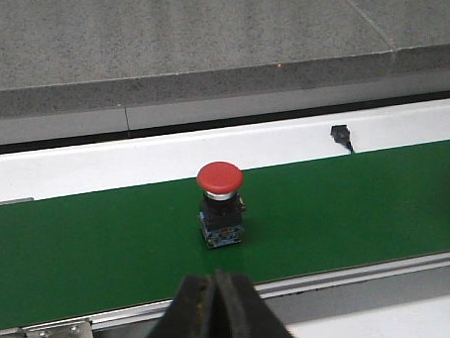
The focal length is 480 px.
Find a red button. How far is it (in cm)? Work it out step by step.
Pixel: (218, 177)
Endpoints: (197, 177), (242, 177)
Apparent size = 242 - 197 = 45 px
Physical size ~ 3.6 cm
Distance = focal length * physical size / apparent size = 480 * 3.6 / 45 = 38.4 cm
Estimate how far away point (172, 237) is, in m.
0.45
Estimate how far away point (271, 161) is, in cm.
63.9
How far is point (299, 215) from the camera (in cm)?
46.8
